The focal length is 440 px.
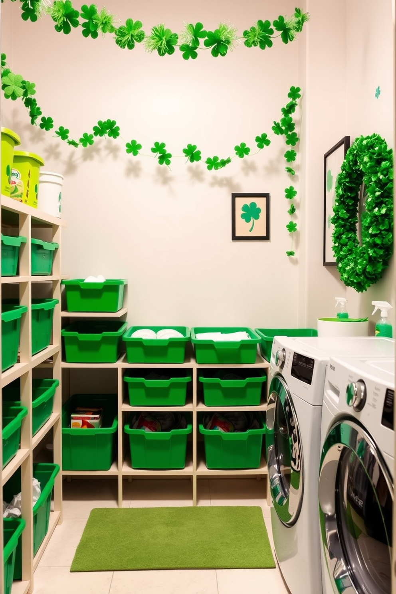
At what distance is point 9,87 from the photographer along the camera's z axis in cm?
187

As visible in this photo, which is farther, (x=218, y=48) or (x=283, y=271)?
(x=283, y=271)

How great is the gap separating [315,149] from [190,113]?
824 mm

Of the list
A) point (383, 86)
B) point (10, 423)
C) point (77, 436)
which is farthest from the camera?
point (77, 436)

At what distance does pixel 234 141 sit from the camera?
2803mm

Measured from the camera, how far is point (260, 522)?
221 centimetres

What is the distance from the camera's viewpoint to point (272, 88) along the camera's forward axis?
279 centimetres

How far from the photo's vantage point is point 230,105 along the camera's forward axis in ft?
9.16

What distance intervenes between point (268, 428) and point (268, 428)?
0.01 meters

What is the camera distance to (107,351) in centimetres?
242

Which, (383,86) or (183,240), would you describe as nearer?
(383,86)

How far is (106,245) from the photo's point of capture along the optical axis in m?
2.80

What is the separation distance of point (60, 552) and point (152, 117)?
2.46 metres

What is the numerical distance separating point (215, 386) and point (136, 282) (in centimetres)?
88

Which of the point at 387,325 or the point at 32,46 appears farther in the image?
the point at 32,46

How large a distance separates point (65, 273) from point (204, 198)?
101cm

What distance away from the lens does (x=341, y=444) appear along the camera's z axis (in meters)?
1.16

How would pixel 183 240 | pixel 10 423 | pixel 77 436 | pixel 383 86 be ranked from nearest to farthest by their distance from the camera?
1. pixel 10 423
2. pixel 383 86
3. pixel 77 436
4. pixel 183 240

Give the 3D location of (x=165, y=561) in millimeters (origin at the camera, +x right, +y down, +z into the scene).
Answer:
(-141, 1160, 1920)

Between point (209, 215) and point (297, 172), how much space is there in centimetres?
64

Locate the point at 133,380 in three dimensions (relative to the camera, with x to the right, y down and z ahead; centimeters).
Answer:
(-34, 45, 235)

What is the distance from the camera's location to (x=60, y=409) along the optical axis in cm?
229

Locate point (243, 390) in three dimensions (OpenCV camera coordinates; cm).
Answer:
(25, 51, 239)
